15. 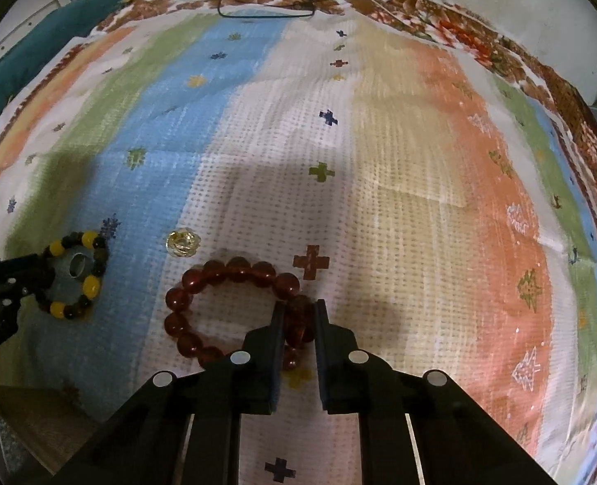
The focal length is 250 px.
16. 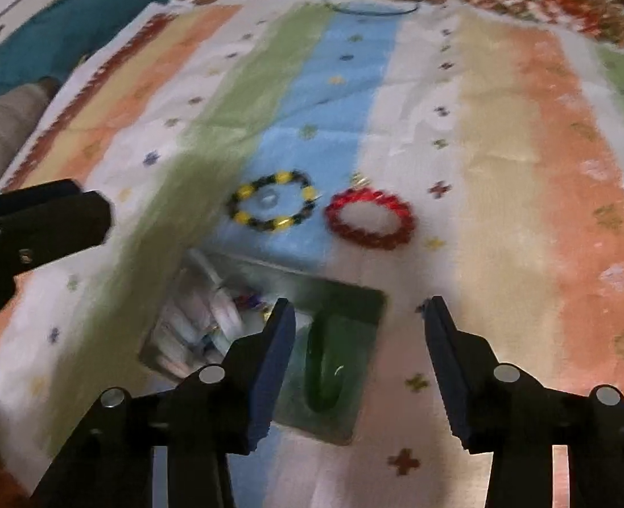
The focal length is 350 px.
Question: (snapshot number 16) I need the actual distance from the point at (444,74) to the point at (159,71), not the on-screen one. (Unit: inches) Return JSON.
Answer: {"answer_in": 18.0}

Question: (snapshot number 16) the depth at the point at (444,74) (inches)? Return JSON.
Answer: {"answer_in": 15.2}

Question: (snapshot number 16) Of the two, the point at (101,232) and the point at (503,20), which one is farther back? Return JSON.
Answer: {"answer": "point at (503,20)"}

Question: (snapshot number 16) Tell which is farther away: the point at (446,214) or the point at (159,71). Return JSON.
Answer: {"answer": "point at (159,71)"}

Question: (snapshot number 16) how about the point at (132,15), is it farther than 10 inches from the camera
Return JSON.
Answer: {"answer": true}

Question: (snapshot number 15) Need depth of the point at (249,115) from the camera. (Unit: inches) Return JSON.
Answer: {"answer_in": 6.9}

